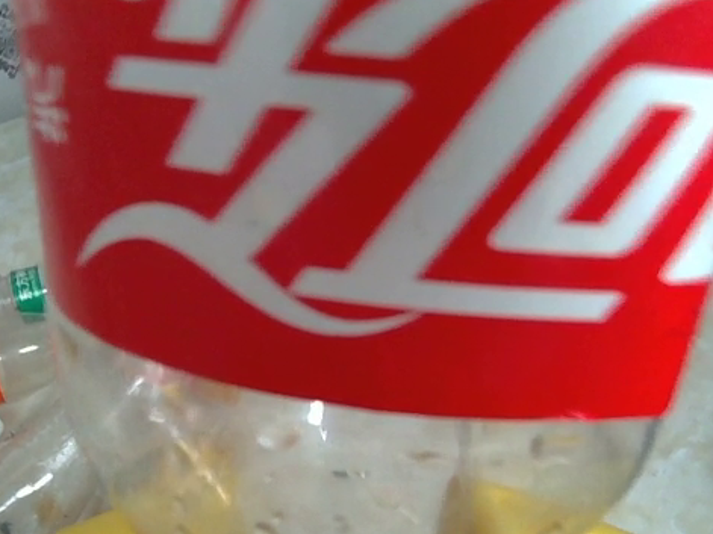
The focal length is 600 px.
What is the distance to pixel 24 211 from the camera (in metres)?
0.52

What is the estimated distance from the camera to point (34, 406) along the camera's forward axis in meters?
0.39

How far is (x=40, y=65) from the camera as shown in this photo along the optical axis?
5.1 cm

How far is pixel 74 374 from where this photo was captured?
0.194 feet

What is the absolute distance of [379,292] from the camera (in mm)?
48

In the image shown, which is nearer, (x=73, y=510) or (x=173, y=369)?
(x=173, y=369)

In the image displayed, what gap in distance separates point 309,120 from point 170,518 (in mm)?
40

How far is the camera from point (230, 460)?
0.05m

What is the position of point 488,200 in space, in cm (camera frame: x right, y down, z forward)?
(1.0, -0.5, 4.6)

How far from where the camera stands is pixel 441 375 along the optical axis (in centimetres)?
5.0

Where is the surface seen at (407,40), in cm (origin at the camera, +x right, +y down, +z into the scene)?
(0.4, -1.6, 4.3)

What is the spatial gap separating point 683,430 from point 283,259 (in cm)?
49.0

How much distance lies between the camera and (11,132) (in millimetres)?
597

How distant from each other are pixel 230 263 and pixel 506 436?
0.093 feet

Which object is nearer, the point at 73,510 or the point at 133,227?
the point at 133,227

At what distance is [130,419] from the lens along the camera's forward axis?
56mm

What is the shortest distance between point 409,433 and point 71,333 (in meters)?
0.03

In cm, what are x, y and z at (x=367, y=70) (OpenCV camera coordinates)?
(0.1, -1.4, 4.4)

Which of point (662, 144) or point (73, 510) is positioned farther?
point (73, 510)

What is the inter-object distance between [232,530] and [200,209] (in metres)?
0.03

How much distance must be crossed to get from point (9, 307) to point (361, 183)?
0.43 meters
